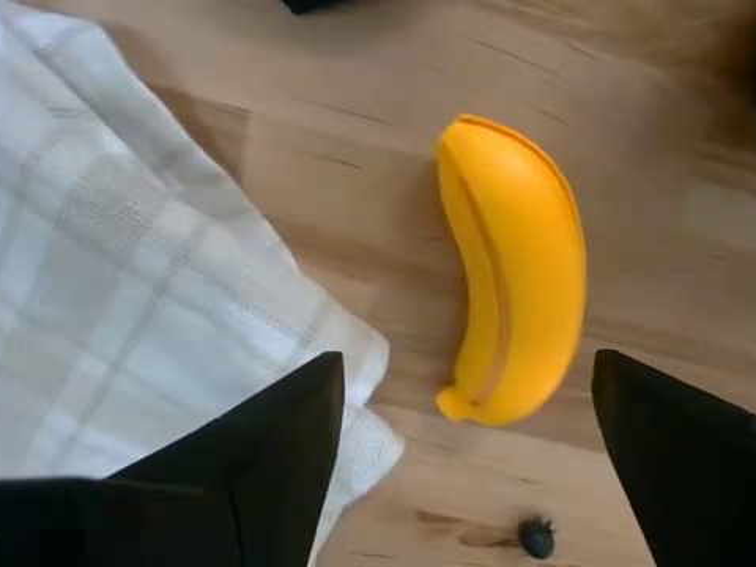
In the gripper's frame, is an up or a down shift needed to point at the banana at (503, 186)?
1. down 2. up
2.
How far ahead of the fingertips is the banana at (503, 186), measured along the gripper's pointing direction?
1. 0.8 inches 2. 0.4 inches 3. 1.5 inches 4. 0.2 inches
3.
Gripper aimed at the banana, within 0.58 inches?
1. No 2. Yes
1.
